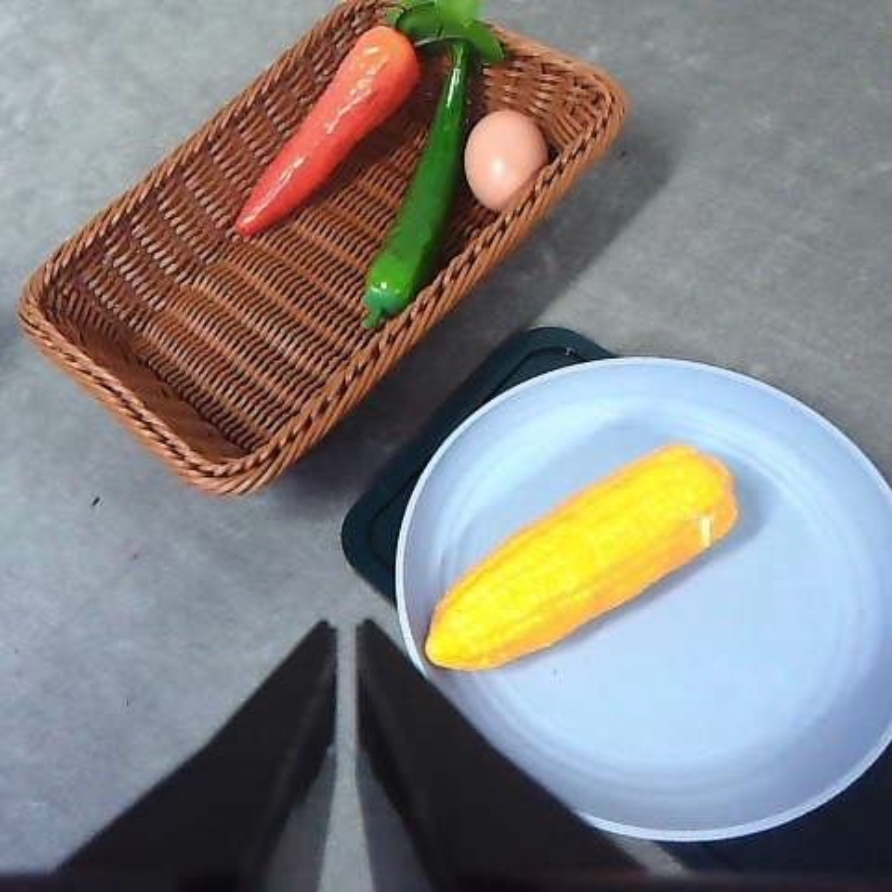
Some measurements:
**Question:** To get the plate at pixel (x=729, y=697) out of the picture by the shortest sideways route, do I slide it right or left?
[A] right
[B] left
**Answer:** A

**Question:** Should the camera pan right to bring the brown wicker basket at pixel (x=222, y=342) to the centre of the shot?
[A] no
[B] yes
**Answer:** A

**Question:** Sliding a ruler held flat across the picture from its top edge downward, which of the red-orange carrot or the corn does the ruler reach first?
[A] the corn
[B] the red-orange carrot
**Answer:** B

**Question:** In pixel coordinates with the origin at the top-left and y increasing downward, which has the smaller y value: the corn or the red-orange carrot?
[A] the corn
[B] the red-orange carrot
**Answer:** B

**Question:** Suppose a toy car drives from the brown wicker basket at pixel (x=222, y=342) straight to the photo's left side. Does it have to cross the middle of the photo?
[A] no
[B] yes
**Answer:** A

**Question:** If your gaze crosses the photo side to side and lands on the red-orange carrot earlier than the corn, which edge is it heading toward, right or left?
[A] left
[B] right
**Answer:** B

